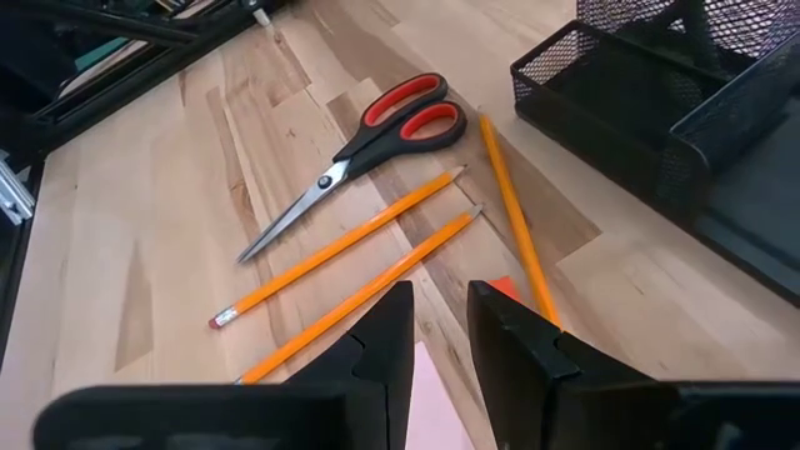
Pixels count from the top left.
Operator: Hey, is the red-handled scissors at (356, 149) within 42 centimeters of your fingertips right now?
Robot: yep
